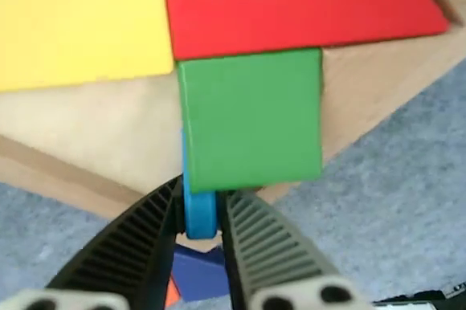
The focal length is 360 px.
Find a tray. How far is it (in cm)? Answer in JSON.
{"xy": [67, 134], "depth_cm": 10.4}
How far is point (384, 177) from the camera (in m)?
0.143
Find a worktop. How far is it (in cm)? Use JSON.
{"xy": [404, 166], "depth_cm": 14.0}
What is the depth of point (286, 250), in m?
0.087
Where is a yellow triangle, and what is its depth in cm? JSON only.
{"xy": [59, 13], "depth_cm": 7.4}
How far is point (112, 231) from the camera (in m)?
0.096
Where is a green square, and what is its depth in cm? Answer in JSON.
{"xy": [251, 121], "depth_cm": 9.5}
